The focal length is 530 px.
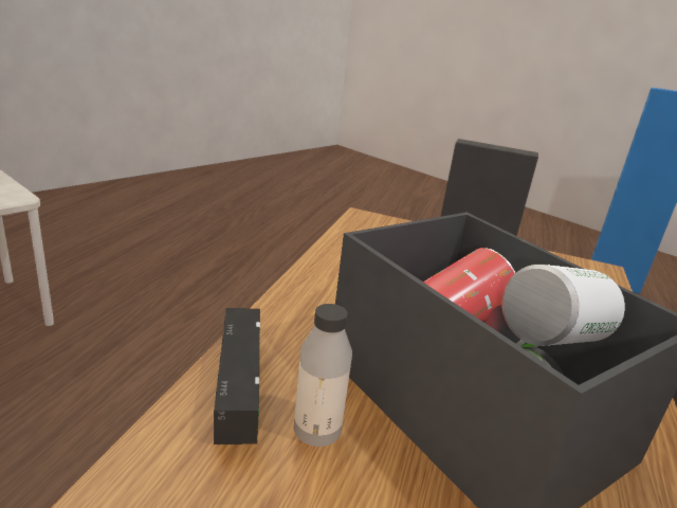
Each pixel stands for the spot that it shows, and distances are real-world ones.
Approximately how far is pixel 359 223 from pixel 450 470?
2.094ft

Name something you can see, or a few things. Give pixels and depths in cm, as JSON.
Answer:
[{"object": "box", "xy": [238, 379], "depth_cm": 54.0}, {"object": "can", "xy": [562, 305], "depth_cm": 46.2}, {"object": "bottle", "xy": [323, 378], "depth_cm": 49.3}]

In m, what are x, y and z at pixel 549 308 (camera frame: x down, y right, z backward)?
(0.048, 0.188, -0.470)

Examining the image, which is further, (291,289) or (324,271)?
(324,271)

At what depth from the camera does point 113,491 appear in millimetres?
458

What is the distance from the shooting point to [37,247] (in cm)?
171.2

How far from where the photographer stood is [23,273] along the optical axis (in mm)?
2136

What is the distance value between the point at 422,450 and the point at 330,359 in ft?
0.483

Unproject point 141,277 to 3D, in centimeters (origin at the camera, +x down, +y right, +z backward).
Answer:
(9.9, -82.4, -220.6)

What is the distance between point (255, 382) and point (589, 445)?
311 mm

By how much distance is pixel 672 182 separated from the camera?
235.4cm

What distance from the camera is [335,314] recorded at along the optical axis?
0.487 meters

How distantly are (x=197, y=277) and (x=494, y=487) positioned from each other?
1.945 m

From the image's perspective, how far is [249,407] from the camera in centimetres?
50.5

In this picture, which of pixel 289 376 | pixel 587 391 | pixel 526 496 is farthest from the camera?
pixel 289 376

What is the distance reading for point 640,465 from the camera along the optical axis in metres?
0.554

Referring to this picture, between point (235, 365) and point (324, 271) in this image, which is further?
point (324, 271)

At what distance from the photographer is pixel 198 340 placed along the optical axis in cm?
185.9
